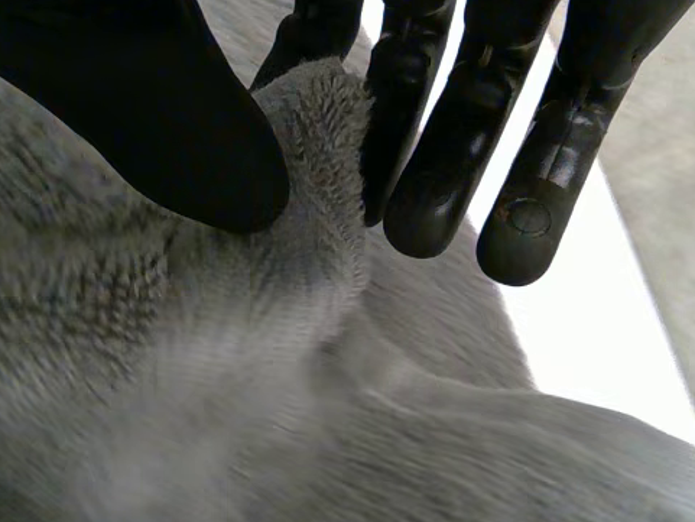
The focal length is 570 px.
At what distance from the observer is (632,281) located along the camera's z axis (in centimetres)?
46.3

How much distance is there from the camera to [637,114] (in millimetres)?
548

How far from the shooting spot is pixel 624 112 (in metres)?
0.556

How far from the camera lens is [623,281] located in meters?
0.453

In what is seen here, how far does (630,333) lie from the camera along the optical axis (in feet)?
1.418

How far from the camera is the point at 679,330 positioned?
0.496 metres

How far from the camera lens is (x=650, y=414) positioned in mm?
414
